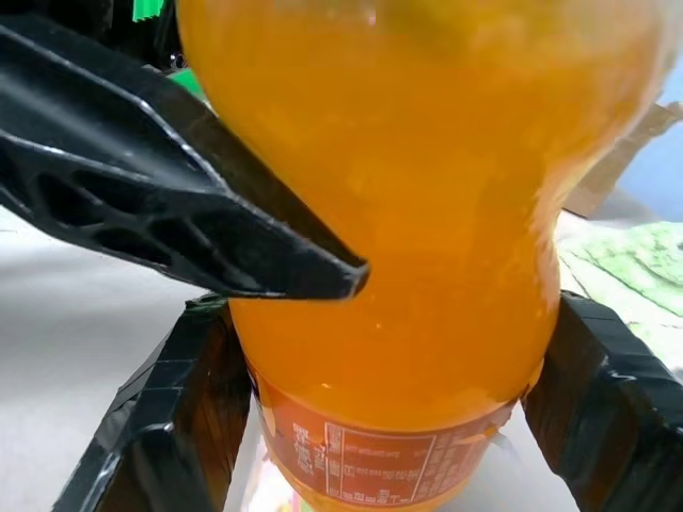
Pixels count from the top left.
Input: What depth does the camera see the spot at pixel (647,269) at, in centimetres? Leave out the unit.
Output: 31.8
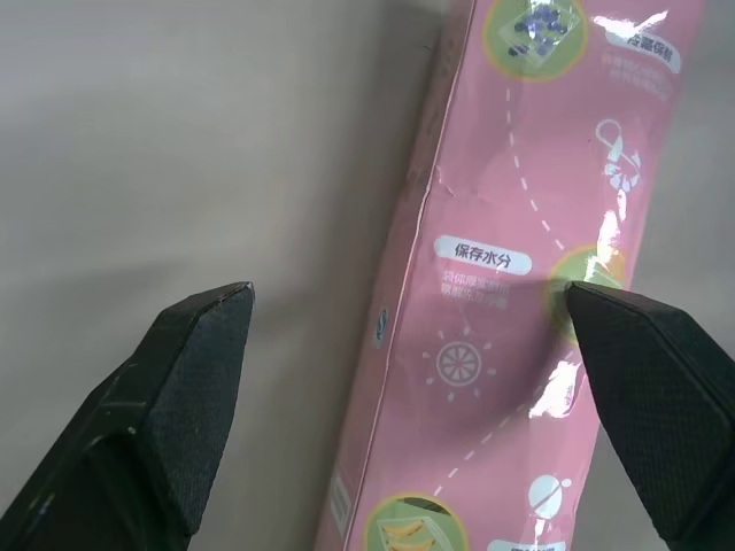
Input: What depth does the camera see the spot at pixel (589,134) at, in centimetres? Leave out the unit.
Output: 10.0
